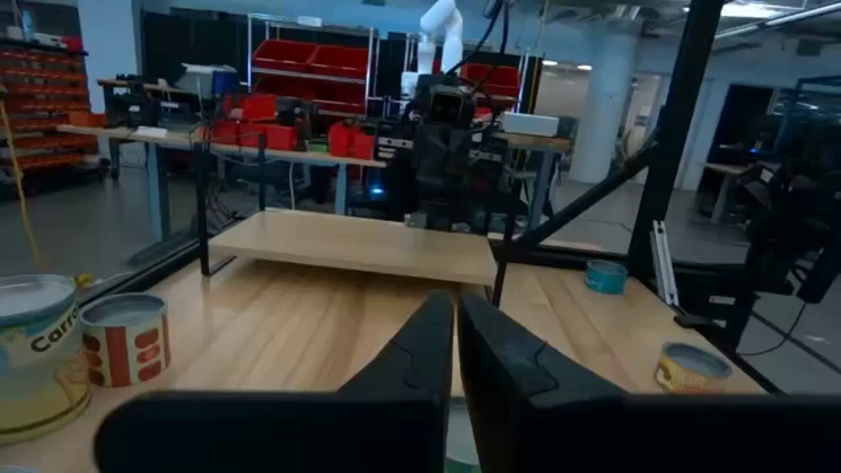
In the gripper's own coordinates, how far up or down is the can at pixel (x=45, y=392) from its approach axis? Use inches. Answer in JSON. Positive means up.
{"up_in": -5.8}
How far do the fingertips need to slide left or right to match up with the can at pixel (x=45, y=392)? Use inches. Answer in JSON. Positive means right.
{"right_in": -11.0}
how far do I still have to push forward to be even with the can at pixel (x=45, y=392)
Use inches. Answer in JSON.
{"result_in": 5.8}
